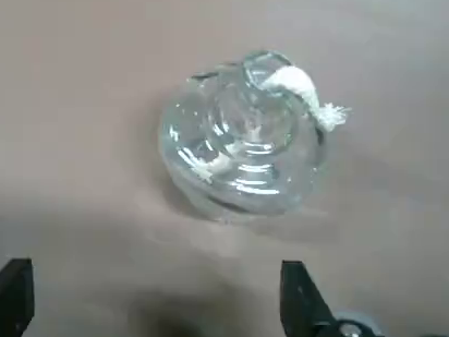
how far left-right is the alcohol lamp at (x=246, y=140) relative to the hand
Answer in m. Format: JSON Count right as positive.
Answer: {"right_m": 0.039}
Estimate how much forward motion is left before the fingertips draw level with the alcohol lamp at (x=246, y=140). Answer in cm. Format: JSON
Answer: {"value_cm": 5.6}
